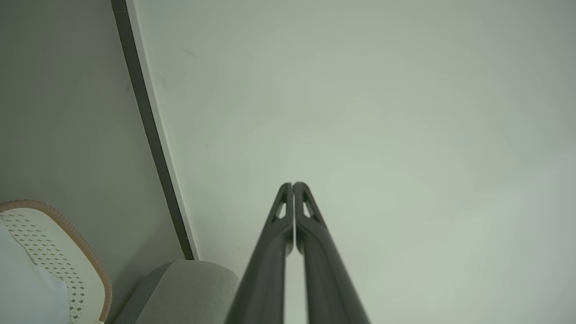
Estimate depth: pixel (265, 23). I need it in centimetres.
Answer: 57.4 cm.
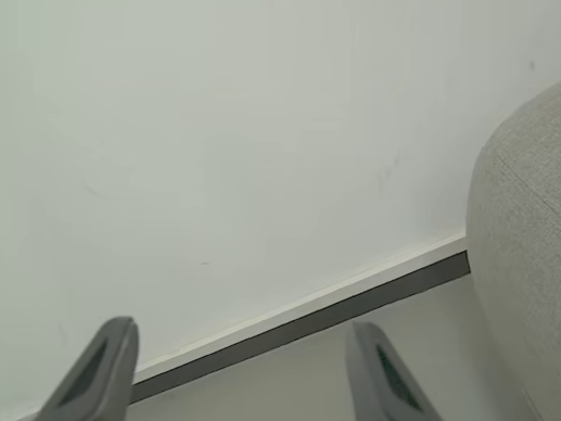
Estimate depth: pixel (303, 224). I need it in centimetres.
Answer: 75.5 cm.
